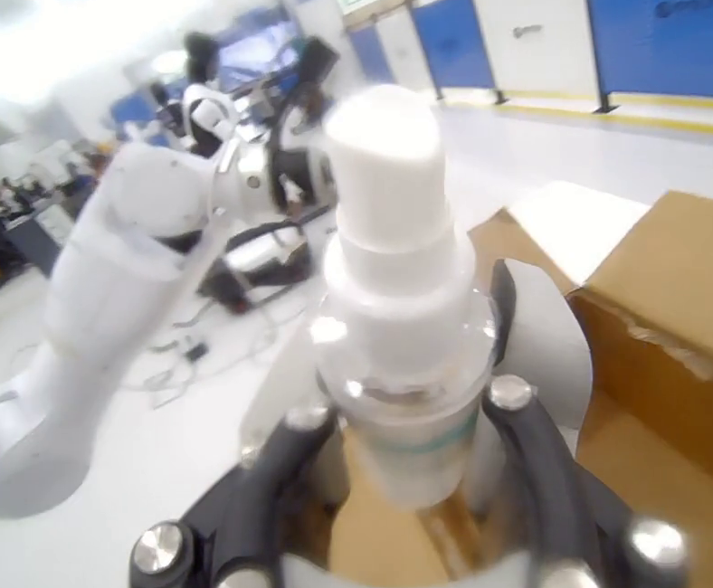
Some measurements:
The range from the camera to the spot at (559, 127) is 3.19 m.
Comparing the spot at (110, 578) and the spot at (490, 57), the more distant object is the spot at (490, 57).
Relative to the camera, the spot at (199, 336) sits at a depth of 2.88 m.
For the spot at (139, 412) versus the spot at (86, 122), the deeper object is the spot at (86, 122).
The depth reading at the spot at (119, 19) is 5.98 m.
